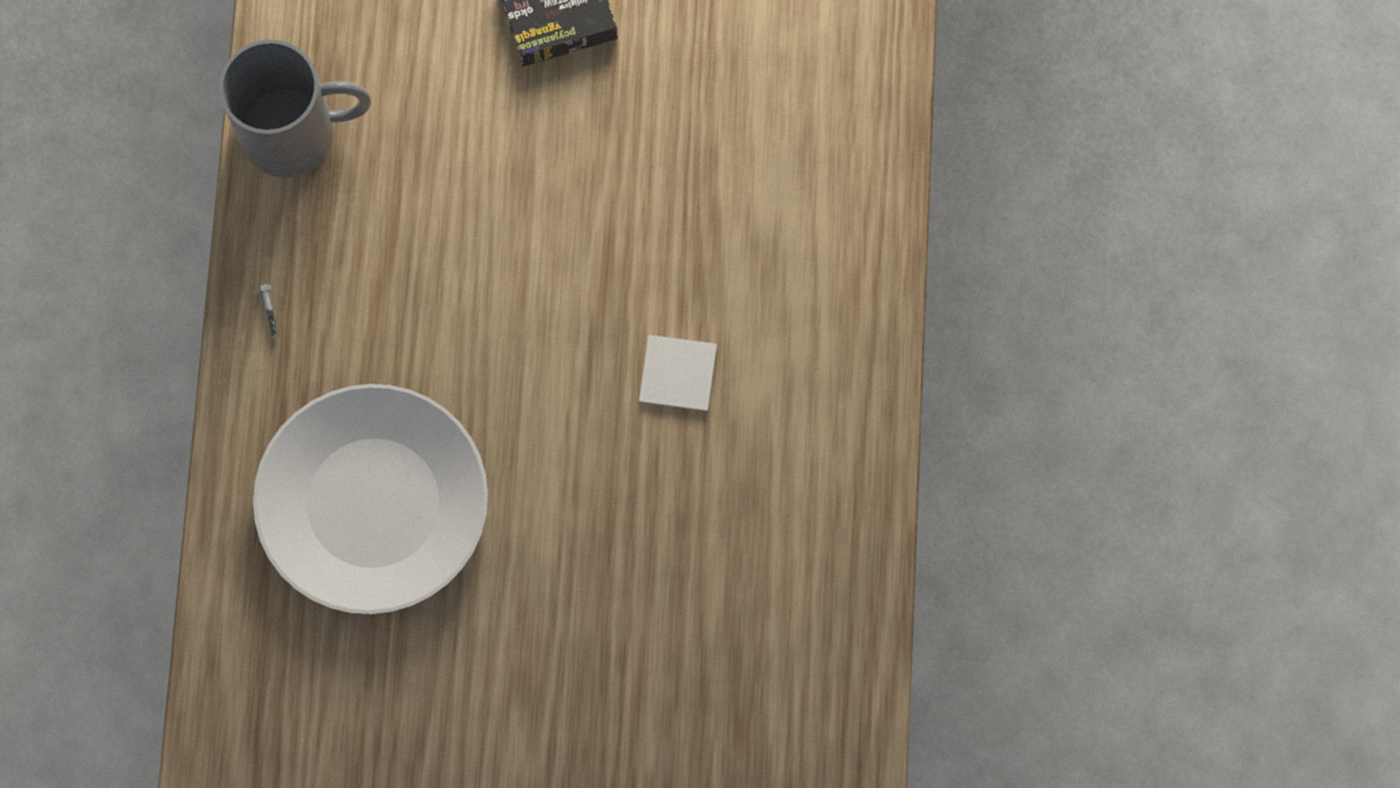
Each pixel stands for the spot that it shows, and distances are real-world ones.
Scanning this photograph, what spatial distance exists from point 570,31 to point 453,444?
0.361 m

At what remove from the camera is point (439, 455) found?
7.791 ft

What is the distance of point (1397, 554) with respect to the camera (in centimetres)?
308.9

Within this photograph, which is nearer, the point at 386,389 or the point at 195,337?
the point at 386,389

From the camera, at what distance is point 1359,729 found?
304.6 cm

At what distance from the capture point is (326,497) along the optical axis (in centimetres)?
237.1

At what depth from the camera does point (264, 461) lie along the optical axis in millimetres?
2357

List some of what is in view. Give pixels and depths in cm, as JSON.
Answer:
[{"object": "bolt", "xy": [269, 308], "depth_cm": 240.4}, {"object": "mug", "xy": [277, 101], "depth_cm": 244.9}]

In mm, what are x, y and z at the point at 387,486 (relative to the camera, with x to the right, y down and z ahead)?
(-252, 75, 2374)

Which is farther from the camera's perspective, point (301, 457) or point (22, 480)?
point (22, 480)

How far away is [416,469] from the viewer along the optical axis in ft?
7.800

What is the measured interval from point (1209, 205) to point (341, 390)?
3.874 feet

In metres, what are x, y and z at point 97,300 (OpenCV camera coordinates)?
(-0.644, -0.100, 3.141)

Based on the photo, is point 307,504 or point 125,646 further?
point 125,646

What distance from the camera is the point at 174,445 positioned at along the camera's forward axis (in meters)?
3.105

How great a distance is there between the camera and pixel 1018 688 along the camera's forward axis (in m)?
3.053

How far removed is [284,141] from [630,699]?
524mm

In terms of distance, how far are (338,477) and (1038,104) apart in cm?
112.5
